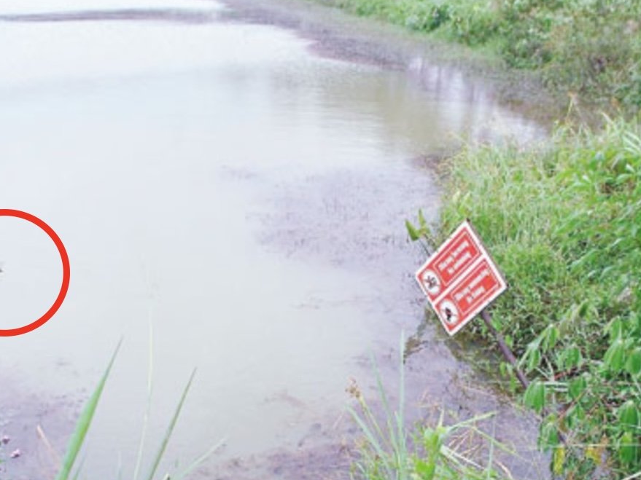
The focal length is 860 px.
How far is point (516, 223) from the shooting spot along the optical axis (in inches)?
153

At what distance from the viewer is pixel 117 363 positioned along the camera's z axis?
10.9 feet

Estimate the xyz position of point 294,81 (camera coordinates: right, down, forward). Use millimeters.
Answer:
(-258, -1621, 8792)

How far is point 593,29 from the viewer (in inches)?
294

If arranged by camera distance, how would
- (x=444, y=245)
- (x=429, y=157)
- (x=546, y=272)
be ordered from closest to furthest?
(x=444, y=245)
(x=546, y=272)
(x=429, y=157)

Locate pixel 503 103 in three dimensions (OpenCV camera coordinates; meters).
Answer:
(1.62, -1.21, 7.56)

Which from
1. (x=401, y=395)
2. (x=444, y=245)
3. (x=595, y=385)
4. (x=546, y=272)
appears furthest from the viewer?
(x=546, y=272)

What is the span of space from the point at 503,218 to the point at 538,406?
1.95 meters

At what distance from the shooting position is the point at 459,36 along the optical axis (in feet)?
35.1

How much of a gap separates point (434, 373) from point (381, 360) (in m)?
0.23

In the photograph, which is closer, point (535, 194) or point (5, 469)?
point (5, 469)

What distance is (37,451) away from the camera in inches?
107

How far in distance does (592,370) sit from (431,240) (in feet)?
5.84

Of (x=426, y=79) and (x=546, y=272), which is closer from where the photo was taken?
(x=546, y=272)

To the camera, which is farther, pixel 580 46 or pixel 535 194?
pixel 580 46

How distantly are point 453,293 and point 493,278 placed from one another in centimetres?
19

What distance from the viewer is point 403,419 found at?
2.86 m

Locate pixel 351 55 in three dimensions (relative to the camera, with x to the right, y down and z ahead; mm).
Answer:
(383, -2238, 10436)

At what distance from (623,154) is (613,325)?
17.8 inches

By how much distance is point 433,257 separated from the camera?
107 inches

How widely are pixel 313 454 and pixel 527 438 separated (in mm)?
675

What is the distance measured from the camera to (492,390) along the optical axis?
3.03 meters

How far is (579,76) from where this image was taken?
7513 millimetres
